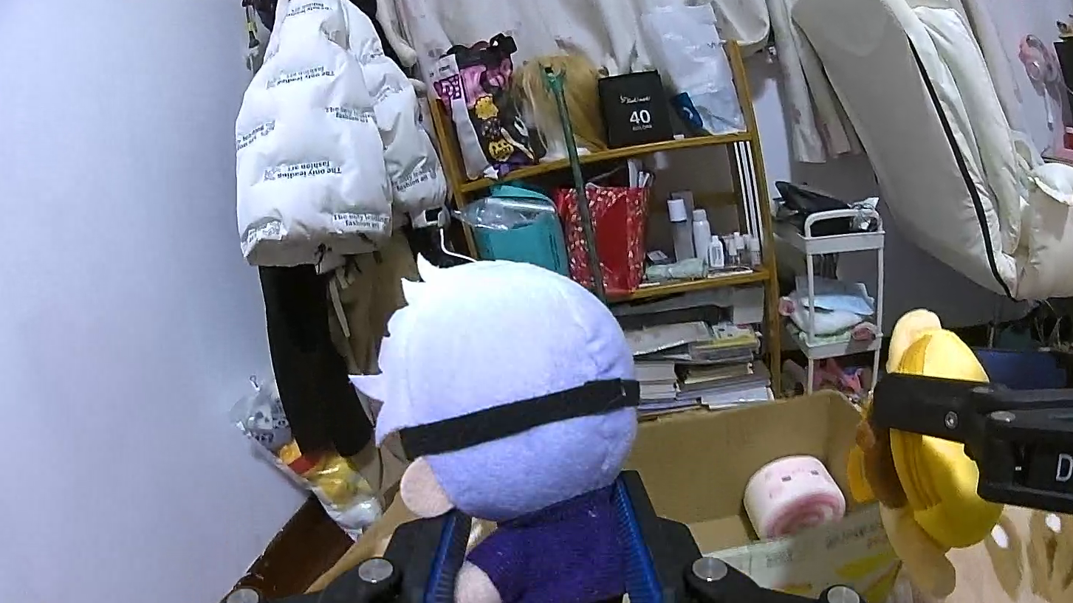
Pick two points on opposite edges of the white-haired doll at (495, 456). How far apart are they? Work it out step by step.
Actual span ≈ 5.7 cm
Edge pixels: (403, 498), (636, 395)
Apparent span = sqrt((636 - 403)^2 + (498 - 395)^2) = 255 px
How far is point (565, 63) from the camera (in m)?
0.867
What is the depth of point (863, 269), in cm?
105.2
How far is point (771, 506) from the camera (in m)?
0.304
